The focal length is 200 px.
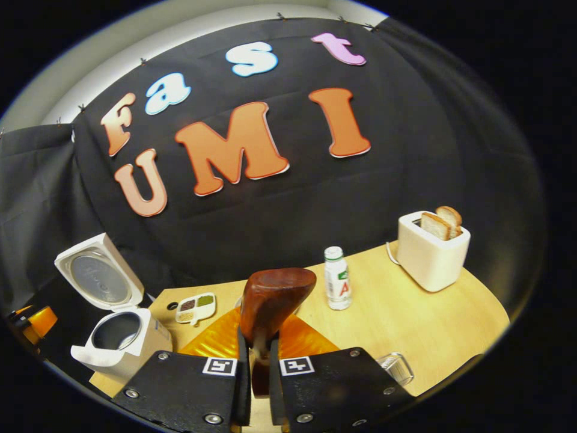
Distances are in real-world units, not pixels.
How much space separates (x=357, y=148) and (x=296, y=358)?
66.1 cm

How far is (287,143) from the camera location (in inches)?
22.97

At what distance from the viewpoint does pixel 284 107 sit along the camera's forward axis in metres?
0.539

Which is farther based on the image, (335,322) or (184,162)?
(184,162)

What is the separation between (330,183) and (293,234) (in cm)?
24.8

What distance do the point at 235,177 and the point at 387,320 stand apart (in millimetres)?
654

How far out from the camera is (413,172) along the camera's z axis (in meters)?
0.607

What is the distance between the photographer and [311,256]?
73.1 cm

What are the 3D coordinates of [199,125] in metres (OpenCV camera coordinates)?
(-0.293, -0.364, 0.550)

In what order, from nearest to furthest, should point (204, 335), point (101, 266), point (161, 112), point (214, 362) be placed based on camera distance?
point (214, 362) < point (204, 335) < point (101, 266) < point (161, 112)

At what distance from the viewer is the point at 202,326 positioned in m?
0.457

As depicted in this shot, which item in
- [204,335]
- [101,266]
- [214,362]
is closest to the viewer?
[214,362]

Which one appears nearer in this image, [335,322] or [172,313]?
[335,322]

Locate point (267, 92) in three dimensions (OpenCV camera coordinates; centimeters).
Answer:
(-4.9, -47.0, 51.9)

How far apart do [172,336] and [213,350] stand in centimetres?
57.6

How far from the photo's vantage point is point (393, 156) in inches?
23.27

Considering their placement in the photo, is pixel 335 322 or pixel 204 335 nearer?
pixel 204 335

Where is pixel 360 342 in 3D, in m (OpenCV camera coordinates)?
(0.170, 0.295, 0.304)

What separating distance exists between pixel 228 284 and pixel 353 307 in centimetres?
50.0

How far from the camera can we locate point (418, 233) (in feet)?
1.280

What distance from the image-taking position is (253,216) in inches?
26.56

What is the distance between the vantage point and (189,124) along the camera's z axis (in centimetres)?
54.6

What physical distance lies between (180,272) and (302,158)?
78.6cm
